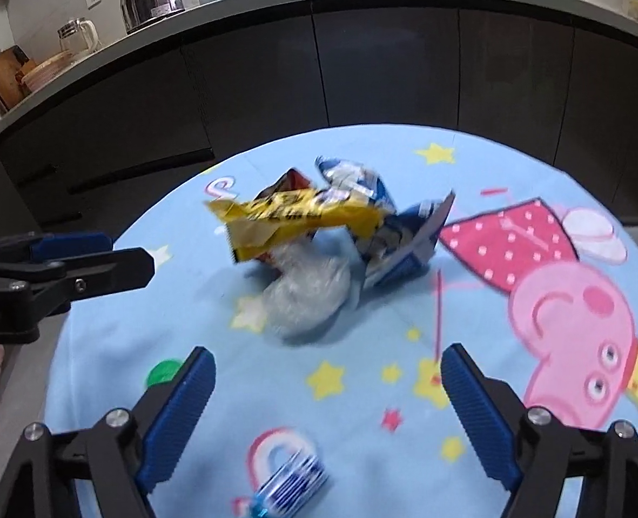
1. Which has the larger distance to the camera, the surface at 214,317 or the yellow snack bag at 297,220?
the surface at 214,317
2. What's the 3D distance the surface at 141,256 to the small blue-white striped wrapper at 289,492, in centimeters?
13.1 cm
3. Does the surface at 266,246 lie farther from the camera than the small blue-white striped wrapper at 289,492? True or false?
true
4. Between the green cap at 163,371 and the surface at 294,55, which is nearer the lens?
the green cap at 163,371
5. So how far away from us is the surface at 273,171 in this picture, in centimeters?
37.4 cm
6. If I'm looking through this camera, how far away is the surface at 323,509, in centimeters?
13.5 cm
